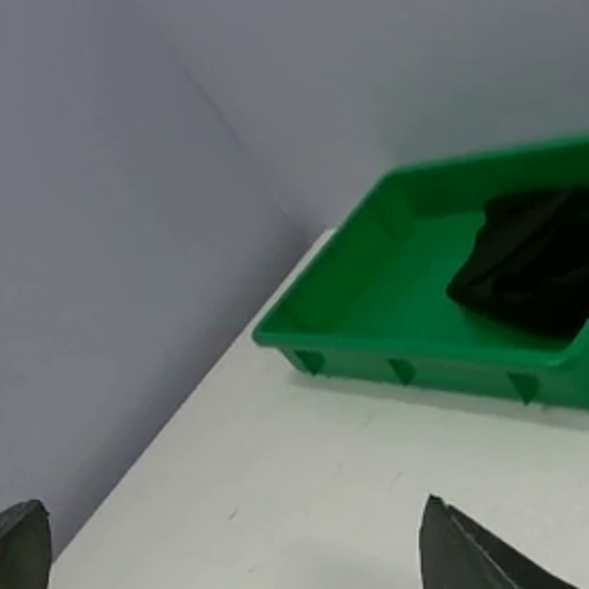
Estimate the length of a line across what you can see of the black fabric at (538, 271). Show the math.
Actual size: about 11.3 cm
Endpoints: (515, 324), (576, 188)
Apparent size = sqrt((576 - 515)^2 + (324 - 188)^2) = 149 px
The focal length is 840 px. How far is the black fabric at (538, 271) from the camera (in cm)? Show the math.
Depth = focal length * actual size / apparent size = 840 * 11.3 / 149 = 63.7 cm
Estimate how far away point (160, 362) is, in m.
0.972
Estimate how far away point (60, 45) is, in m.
0.871
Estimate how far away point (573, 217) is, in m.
0.626
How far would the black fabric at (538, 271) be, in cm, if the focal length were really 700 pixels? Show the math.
Depth = focal length * actual size / apparent size = 700 * 11.3 / 149 = 53.1 cm
